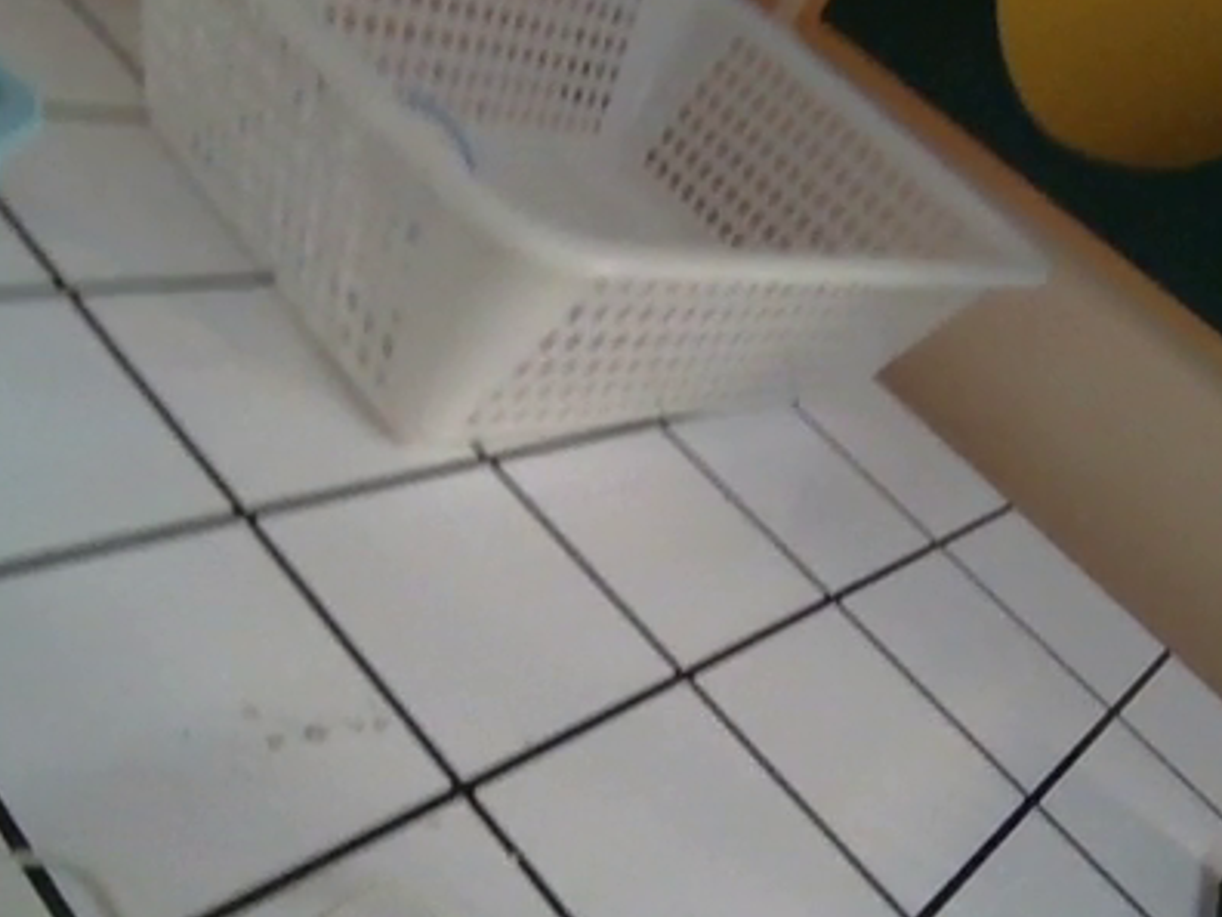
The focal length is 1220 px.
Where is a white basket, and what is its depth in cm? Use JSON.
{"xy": [541, 282], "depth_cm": 31.9}
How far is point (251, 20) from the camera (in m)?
0.362
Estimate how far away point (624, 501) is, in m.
0.437
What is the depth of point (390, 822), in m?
0.289
